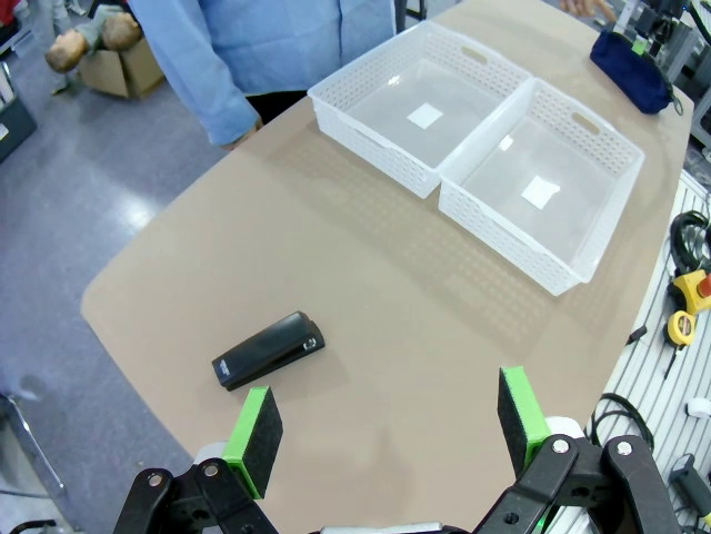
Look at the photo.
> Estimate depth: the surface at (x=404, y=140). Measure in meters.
0.568m.
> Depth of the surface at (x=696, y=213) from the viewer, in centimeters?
65.5cm.
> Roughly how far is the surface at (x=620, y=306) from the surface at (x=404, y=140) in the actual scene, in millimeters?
387mm.
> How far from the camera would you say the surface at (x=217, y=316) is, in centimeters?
45.6cm.
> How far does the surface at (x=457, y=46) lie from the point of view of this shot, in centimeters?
59.5cm.
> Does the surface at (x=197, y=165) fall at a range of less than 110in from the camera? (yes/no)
Yes.
